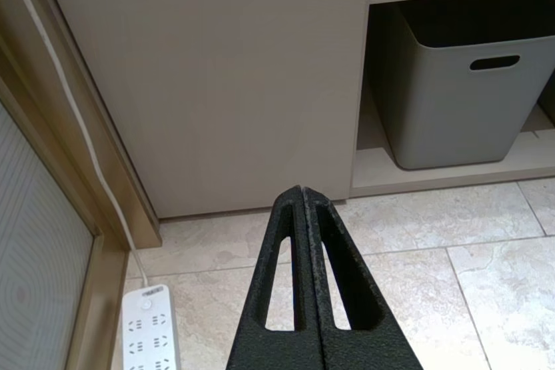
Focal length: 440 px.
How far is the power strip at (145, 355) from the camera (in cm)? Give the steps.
Real size ≈ 9.7 cm
Edge pixels: (123, 358), (179, 352)
Size in pixels = √((179 − 123)² + (358 − 352)²) = 56 px
Depth = focal length × real size ÷ size in pixels = 440 × 9.7 ÷ 56 = 76.2 cm
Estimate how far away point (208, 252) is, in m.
0.908
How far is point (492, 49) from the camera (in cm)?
69.4
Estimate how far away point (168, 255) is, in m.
0.913
